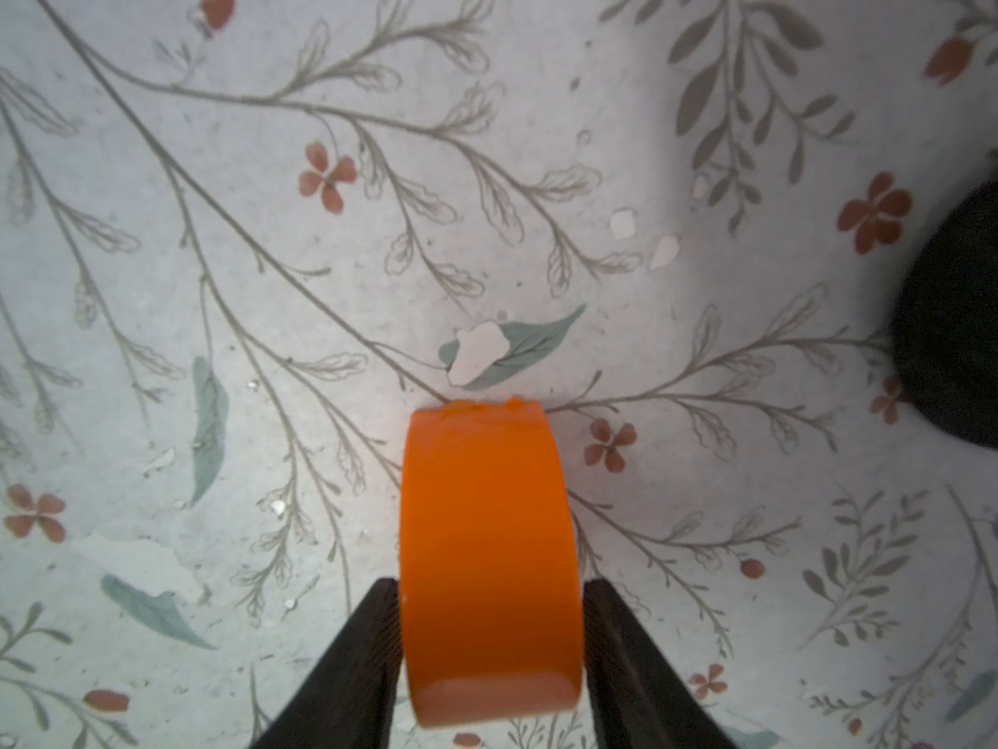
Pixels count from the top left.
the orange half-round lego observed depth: 7.5 centimeters
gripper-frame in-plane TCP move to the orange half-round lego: Left 0.1 centimeters, up 2.7 centimeters
